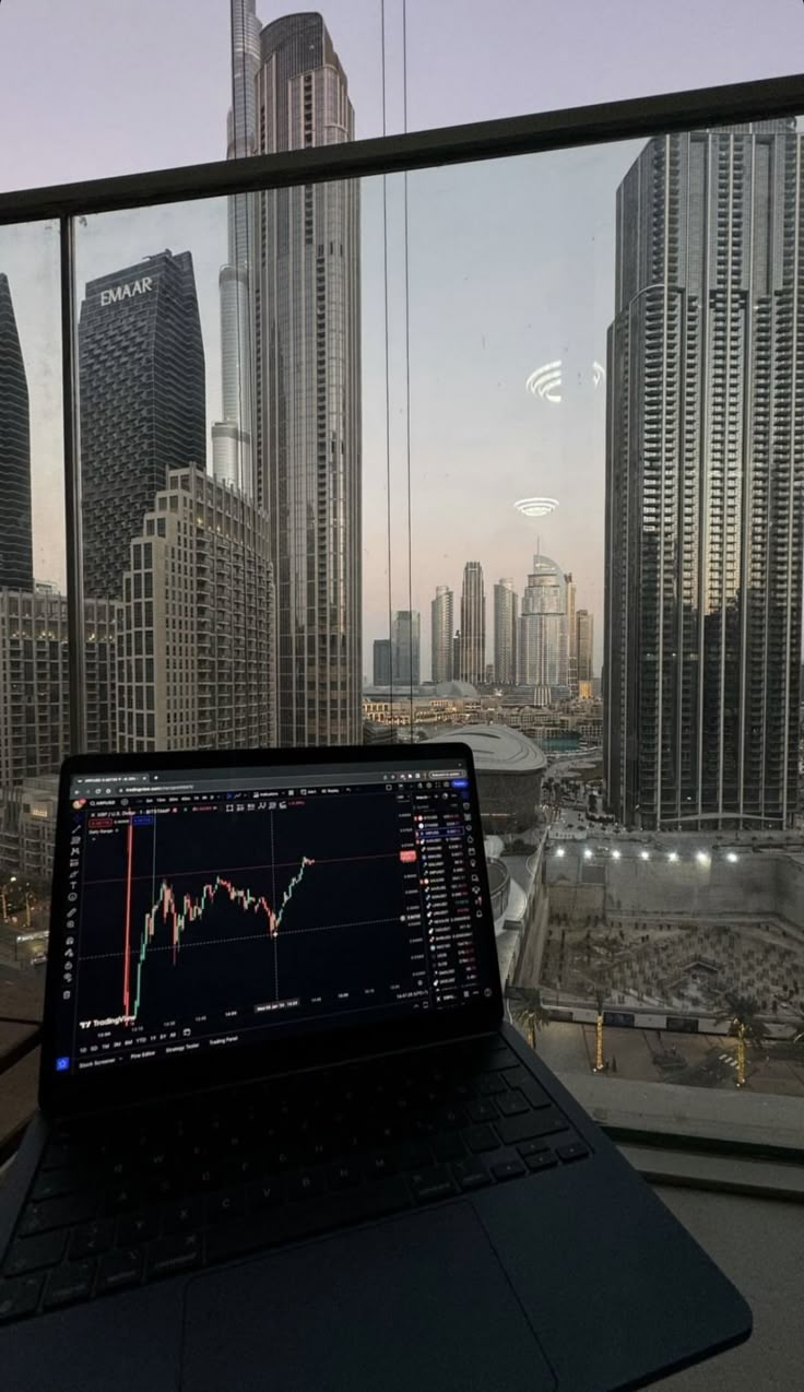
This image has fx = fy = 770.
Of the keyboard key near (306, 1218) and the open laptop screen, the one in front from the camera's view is the keyboard key.
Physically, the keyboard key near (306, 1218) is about 11.1cm in length.
